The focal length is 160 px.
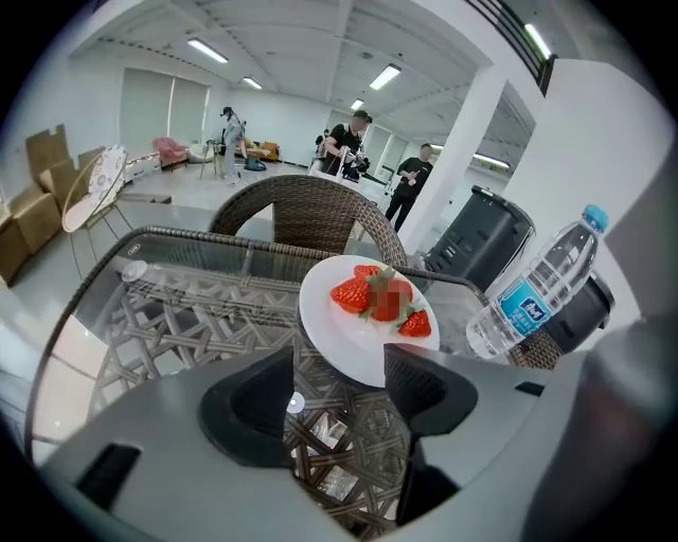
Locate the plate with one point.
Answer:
(348, 337)

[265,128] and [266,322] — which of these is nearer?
[266,322]

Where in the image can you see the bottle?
[534,292]

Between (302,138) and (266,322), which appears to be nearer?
(266,322)

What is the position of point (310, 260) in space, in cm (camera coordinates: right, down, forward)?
(-3.5, -1.0, 18.9)

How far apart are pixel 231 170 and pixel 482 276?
13.898ft

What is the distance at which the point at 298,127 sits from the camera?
4.00m

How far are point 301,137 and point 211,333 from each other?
20.017ft

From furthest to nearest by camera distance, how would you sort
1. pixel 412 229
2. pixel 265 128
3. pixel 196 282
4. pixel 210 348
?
pixel 265 128, pixel 412 229, pixel 196 282, pixel 210 348

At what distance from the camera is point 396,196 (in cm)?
237.9

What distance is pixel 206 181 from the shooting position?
2.27 meters

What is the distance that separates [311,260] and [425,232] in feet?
5.57

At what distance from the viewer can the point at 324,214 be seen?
502mm

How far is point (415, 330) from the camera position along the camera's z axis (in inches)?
5.43

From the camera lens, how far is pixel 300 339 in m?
0.12

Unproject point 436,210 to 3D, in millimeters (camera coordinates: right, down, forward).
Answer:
(955, -586, 1392)

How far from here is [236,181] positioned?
2.59 m

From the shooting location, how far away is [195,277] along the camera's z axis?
125 mm

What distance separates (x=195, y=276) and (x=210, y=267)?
0.059 ft
